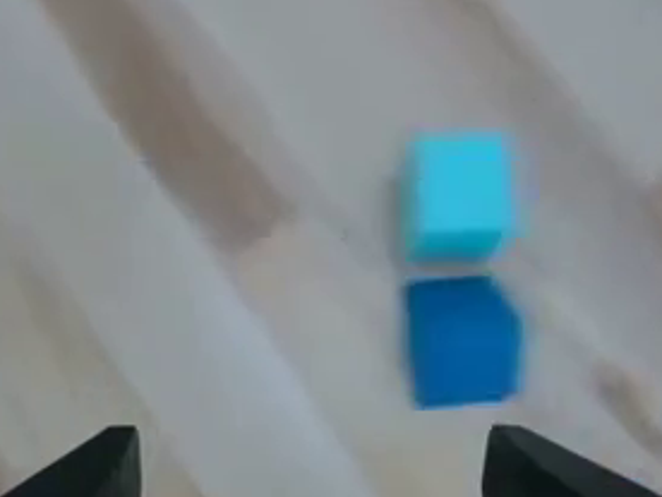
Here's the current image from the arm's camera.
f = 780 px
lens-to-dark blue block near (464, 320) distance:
10 in
